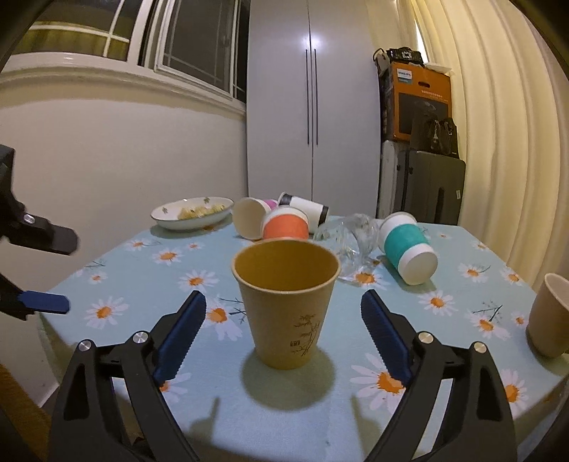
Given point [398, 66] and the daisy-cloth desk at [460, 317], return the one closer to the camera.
The daisy-cloth desk at [460, 317]

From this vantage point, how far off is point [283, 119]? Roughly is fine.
1469 mm

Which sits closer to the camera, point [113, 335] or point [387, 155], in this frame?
Point [113, 335]

